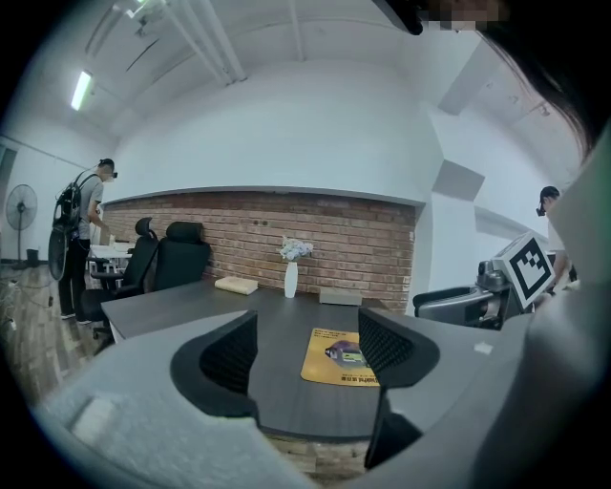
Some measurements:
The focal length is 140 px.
Measured from the camera, the spot at (310,276) is nine hundred forty-eight millimetres away.
The spot at (410,124) has a depth from the camera of seven hundred ninety millimetres.
Straight-line distance, the spot at (389,139) to the spot at (310,276): one thousand ninety-nine millimetres.
The actual distance between the spot at (309,109) and the spot at (278,179) is close to six hundred forty-three millimetres.
The estimated depth of the spot at (389,139) from the camera is eight hundred two millimetres.
